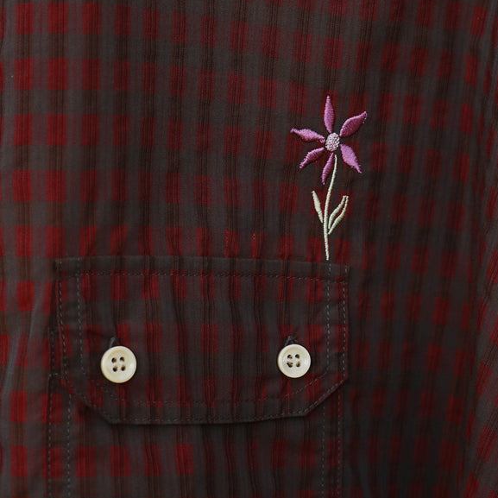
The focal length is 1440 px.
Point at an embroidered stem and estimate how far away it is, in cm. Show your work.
Pixel: (327, 202)
Edges: (326, 258), (335, 153)
Apparent size = sqrt((335 - 326)**2 + (258 - 153)**2) = 105 px
Actual size ~ 4.5 cm
Distance = focal length * actual size / apparent size = 1440 * 4.5 / 105 = 61.7 cm
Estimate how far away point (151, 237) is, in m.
0.60
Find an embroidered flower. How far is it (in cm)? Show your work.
Pixel: (331, 163)
Edges: (327, 258), (330, 95)
Apparent size = sqrt((330 - 327)**2 + (258 - 95)**2) = 163 px
Actual size ~ 7.0 cm
Distance = focal length * actual size / apparent size = 1440 * 7.0 / 163 = 61.8 cm
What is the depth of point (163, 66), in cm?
60.3
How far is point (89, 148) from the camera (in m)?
0.58
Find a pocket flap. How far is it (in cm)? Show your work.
Pixel: (198, 335)
Edges: (56, 333), (346, 337)
Apparent size = sqrt((346 - 56)**2 + (337 - 333)**2) = 290 px
Actual size ~ 12.0 cm
Distance = focal length * actual size / apparent size = 1440 * 12.0 / 290 = 59.6 cm
